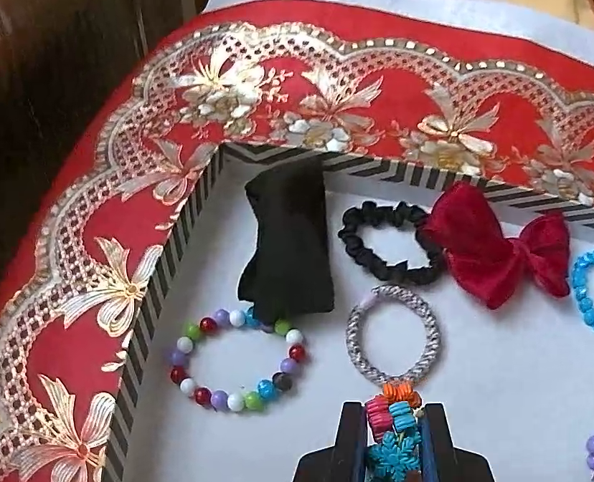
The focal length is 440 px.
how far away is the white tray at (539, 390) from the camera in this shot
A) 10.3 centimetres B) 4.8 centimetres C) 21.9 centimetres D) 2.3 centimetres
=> C) 21.9 centimetres
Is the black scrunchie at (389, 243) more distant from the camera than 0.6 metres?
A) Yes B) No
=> B) No
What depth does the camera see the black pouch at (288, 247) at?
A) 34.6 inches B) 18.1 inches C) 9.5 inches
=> C) 9.5 inches
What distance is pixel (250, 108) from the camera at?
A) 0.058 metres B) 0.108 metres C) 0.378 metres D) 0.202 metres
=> C) 0.378 metres
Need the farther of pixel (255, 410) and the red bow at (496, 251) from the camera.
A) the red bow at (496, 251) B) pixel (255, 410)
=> A) the red bow at (496, 251)
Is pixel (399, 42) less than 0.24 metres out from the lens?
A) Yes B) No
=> B) No
